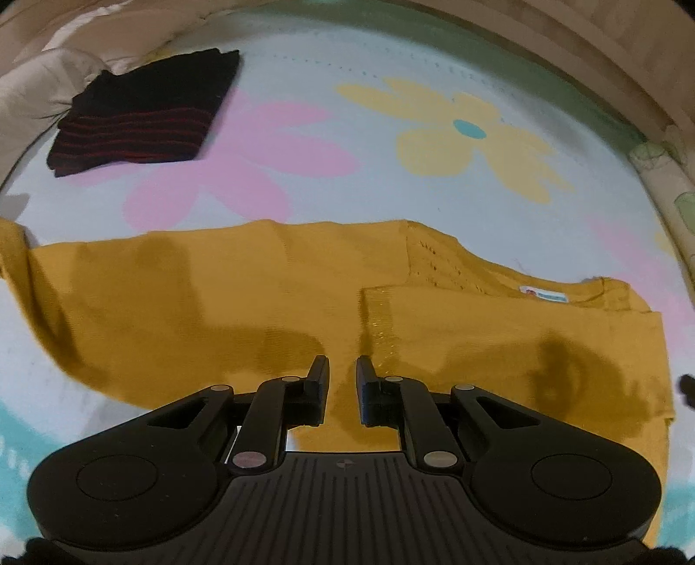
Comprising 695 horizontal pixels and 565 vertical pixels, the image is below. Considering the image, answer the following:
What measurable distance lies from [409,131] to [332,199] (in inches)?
6.00

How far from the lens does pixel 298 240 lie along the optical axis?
21.9 centimetres

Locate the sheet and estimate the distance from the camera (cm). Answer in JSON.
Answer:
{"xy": [435, 196], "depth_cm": 28.6}

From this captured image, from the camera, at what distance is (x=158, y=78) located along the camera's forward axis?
291mm

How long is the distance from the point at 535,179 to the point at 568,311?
0.663 feet

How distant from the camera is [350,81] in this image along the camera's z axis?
36.3 centimetres

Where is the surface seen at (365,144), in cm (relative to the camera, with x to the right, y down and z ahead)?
(2.0, -15.4, 30.1)

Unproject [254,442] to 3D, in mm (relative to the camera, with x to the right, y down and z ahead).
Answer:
(-21, 33, 68)

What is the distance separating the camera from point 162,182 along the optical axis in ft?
0.775

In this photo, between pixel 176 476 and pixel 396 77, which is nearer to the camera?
pixel 176 476

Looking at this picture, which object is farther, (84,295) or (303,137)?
(303,137)

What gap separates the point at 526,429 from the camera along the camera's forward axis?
68 mm

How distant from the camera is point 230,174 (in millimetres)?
252

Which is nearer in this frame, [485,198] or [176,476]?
[176,476]

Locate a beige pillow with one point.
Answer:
[26,91]

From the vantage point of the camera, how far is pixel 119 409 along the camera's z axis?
0.492 ft

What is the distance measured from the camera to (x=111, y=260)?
0.628ft

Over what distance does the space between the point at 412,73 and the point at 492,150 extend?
0.193 metres

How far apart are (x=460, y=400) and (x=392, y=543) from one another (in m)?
0.055

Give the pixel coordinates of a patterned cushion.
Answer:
(660, 174)

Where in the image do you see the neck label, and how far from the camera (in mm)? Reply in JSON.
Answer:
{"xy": [545, 297], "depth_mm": 255}
